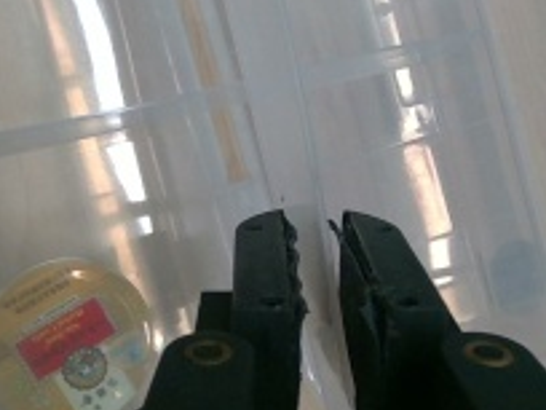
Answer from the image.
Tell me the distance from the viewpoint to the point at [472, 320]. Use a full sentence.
The distance between the camera and the point at [472, 320] comes out to 33.1 centimeters.
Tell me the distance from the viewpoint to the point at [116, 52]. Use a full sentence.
The distance between the camera and the point at [116, 52] comes out to 27.3 centimeters.
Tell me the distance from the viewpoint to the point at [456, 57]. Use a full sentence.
The distance between the camera and the point at [456, 57] comes out to 34.1 centimeters.
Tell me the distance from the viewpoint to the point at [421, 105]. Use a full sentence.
The distance between the camera and the point at [421, 105] comes out to 32.9 centimeters.
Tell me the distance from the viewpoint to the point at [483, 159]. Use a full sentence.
The distance between the camera and the point at [483, 159] comes out to 34.1 centimeters.
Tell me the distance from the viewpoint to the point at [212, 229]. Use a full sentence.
The distance between the camera and the point at [212, 229] comes out to 27.9 centimeters.
